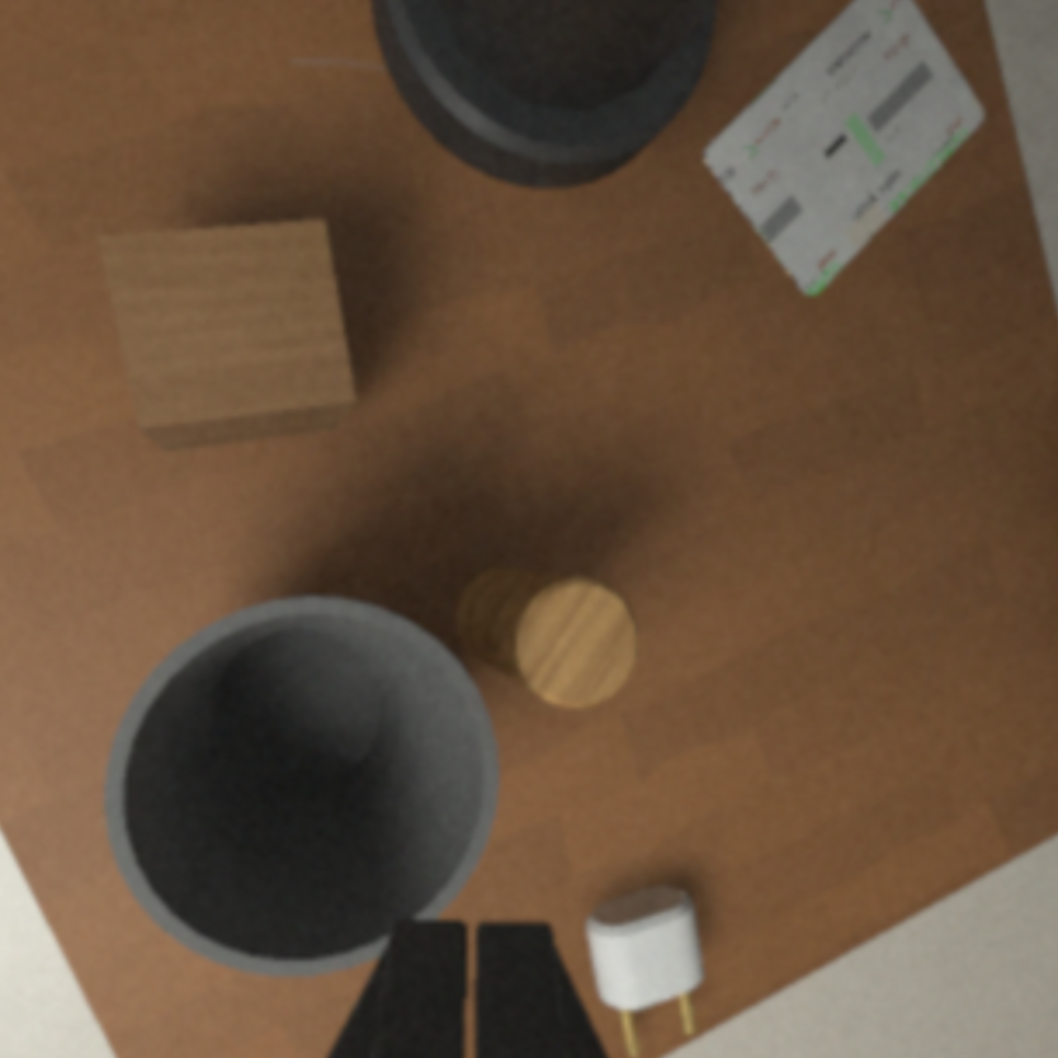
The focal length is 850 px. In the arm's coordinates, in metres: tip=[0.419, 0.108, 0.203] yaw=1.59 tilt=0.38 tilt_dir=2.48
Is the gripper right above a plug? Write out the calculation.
Plug: pixel (646, 955)
Where the gripper would land: (342, 689)
Offset right in the picture ~ 0.086 m
Offset up in the picture ~ -0.076 m
Picture right, in the arm's axes = (cos(yaw), sin(yaw)) = (cos(1.59), sin(1.59)) = (-0.019, 1.000)
Picture up, in the arm's axes = (-sin(yaw), cos(yaw)) = (-1.000, -0.019)
Move = offset right * picture right + offset up * picture up = 0.086 * (-0.019, 1.000) + (-0.076) * (-1.000, -0.019) = (0.074, 0.087) m
Goal = tip + move = (0.419, 0.108) + (0.074, 0.087) = (0.493, 0.195) m
Length of the move = sqrt(0.074**2 + 0.087**2) = 0.114 m
Lined up (within 0.02 m)? 0.114 >= 0.02, so no
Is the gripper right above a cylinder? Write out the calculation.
Cylinder: pixel (549, 633)
Where the gripper would land: (342, 689)
Offset right in the picture ~ 0.038 m
Offset up in the picture ~ 0.022 m
Picture right, in the arm's axes = (cos(yaw), sin(yaw)) = (cos(1.59), sin(1.59)) = (-0.019, 1.000)
Picture up, in the arm's axes = (-sin(yaw), cos(yaw)) = (-1.000, -0.019)
Move = offset right * picture right + offset up * picture up = 0.038 * (-0.019, 1.000) + 0.022 * (-1.000, -0.019) = (-0.023, 0.038) m
Goal = tip + move = (0.419, 0.108) + (-0.023, 0.038) = (0.396, 0.146) m
Length of the move = sqrt((-0.023)**2 + 0.038**2) = 0.044 m
Lined up (within 0.02 m)? 0.044 >= 0.02, so no
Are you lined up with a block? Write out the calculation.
Block: pixel (230, 331)
Where the gripper would land: (342, 689)
Offset right in the picture ~ -0.027 m
Offset up in the picture ~ 0.083 m
Picture right, in the arm's axes = (cos(yaw), sin(yaw)) = (cos(1.59), sin(1.59)) = (-0.019, 1.000)
Picture up, in the arm's axes = (-sin(yaw), cos(yaw)) = (-1.000, -0.019)
Move = offset right * picture right + offset up * picture up = -0.027 * (-0.019, 1.000) + 0.083 * (-1.000, -0.019) = (-0.082, -0.029) m
Goal = tip + move = (0.419, 0.108) + (-0.082, -0.029) = (0.337, 0.079) m
Length of the move = sqrt((-0.082)**2 + (-0.029)**2) = 0.087 m
Lined up (within 0.02 m)? 0.087 >= 0.02, so no
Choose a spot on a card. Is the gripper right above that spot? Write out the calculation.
Card: pixel (844, 133)
Where the gripper would land: (342, 689)
Offset right in the picture ~ 0.148 m
Offset up in the picture ~ 0.166 m
Picture right, in the arm's axes = (cos(yaw), sin(yaw)) = (cos(1.59), sin(1.59)) = (-0.019, 1.000)
Picture up, in the arm's axes = (-sin(yaw), cos(yaw)) = (-1.000, -0.019)
Move = offset right * picture right + offset up * picture up = 0.148 * (-0.019, 1.000) + 0.166 * (-1.000, -0.019) = (-0.169, 0.145) m
Goal = tip + move = (0.419, 0.108) + (-0.169, 0.145) = (0.250, 0.253) m
Length of the move = sqrt((-0.169)**2 + 0.145**2) = 0.223 m
Lined up (within 0.02 m)? 0.223 >= 0.02, so no
